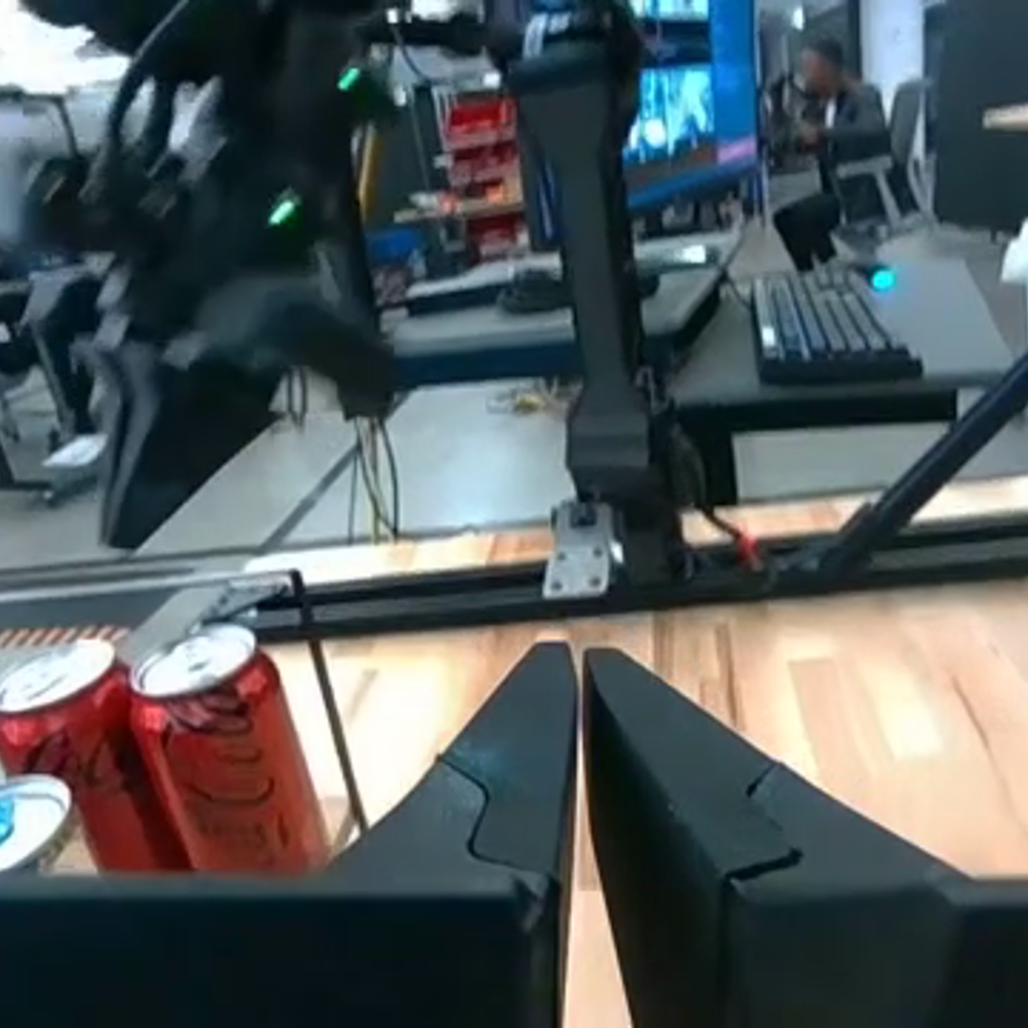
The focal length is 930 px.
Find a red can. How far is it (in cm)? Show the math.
Pixel: (209, 709)
Endpoints: (155, 781), (299, 736)
Size in pixels = √((299 - 155)² + (781 - 736)²) = 151 px
Physical size ≈ 6.2 cm
Depth = focal length · physical size / size in pixels = 930 · 6.2 / 151 = 38.2 cm
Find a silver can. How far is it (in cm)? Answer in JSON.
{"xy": [7, 829], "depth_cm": 28.7}
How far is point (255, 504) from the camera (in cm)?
366.5
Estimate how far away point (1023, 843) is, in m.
0.44
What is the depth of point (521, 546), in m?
0.83
